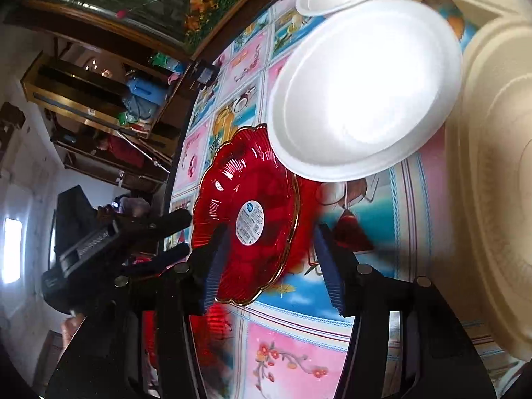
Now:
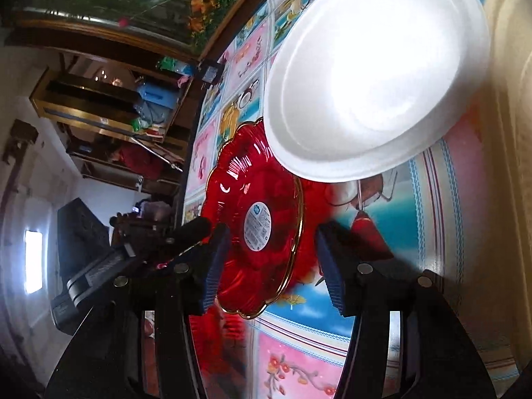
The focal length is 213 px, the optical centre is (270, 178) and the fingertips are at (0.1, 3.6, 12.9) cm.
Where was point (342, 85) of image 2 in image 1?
[338, 101]
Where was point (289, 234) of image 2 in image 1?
[281, 229]
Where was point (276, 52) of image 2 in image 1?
[274, 62]
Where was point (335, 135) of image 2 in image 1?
[330, 144]
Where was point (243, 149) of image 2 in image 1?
[240, 151]
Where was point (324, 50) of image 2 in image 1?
[327, 69]
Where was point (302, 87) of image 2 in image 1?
[304, 100]
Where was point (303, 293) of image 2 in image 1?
[293, 282]
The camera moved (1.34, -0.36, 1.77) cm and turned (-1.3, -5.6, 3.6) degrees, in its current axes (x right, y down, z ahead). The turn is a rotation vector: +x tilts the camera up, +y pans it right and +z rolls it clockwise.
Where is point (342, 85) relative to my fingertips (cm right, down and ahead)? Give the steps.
Same point in image 1: (338, 101)
Lens distortion: too large to triangulate
Depth ~ 12.2 cm
Right of the camera ~ 4.6 cm
Down from the camera ~ -6.0 cm
From the fingertips = (right, down, depth) - fingertips = (4.6, -6.0, 12.2) - (0.1, 3.6, 12.9) = (4.5, -9.6, -0.7) cm
Between the fingers? no
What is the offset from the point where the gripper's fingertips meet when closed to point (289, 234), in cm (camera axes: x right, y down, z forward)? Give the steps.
Same point in image 1: (281, 229)
Lens distortion: small
Corrected for the turn = (281, 229) rotated by (1.3, 5.6, -3.6) degrees = (305, 223)
Parallax in x = 305 - 289 = 16 px
Pixels from centre = 305 - 270 = 35 px
Depth = (focal length * move right - pixels from centre * move ahead) / parallax = (213 * 1.34 - 35 * 1.77) / 16 = (285.42 - 61.95) / 16 = 223.47 / 16 = 14.0 cm
Right of the camera ~ 1.2 cm
Down from the camera ~ 3.8 cm
From the fingertips = (right, down, depth) - fingertips = (1.2, 3.8, 14.0) - (0.1, 3.6, 12.9) = (1.1, 0.2, 1.1) cm
Between the fingers? maybe
